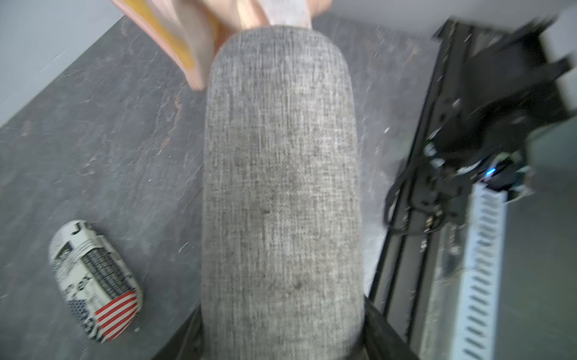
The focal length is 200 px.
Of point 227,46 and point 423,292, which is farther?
point 423,292

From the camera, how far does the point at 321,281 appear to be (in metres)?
0.07

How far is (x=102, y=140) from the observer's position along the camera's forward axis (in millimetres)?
362

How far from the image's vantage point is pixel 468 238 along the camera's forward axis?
26.4cm

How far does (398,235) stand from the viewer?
275mm

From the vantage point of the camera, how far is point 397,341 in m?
0.07

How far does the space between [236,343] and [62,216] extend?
41.5 centimetres

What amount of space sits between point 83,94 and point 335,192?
0.57m

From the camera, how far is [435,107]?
0.34 meters

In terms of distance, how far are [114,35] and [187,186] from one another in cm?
43.5

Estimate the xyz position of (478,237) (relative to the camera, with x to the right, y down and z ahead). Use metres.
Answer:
(0.252, 0.068, 0.264)

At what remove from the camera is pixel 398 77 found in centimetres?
37.6

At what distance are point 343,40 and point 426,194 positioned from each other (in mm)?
335

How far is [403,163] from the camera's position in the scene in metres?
0.31

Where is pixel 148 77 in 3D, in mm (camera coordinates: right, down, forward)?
(-285, -202, 413)

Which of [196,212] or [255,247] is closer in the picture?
[255,247]

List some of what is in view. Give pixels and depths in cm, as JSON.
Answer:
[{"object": "case", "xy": [281, 186], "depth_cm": 6.9}]

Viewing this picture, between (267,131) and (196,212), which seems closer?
(267,131)
